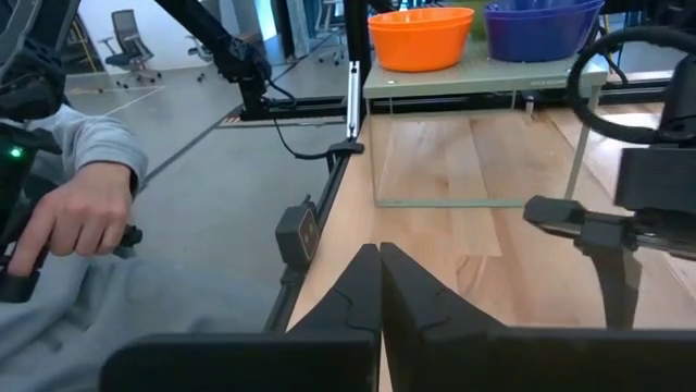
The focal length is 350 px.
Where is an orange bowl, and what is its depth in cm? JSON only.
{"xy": [424, 49], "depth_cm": 38.4}
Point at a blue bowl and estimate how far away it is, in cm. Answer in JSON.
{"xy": [542, 38], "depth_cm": 36.5}
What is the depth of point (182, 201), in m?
2.279
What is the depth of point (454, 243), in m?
0.385
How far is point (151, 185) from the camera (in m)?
2.536
